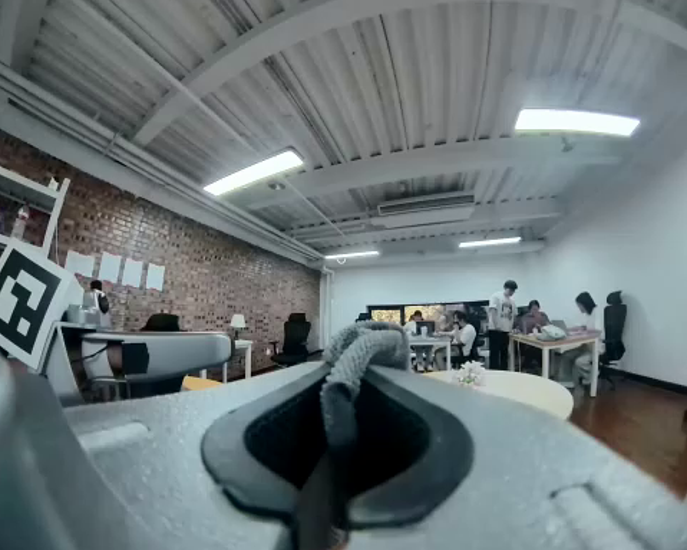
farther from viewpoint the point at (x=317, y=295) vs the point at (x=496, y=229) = point at (x=317, y=295)
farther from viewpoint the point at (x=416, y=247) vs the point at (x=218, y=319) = point at (x=416, y=247)
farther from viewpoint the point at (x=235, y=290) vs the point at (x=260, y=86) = point at (x=235, y=290)
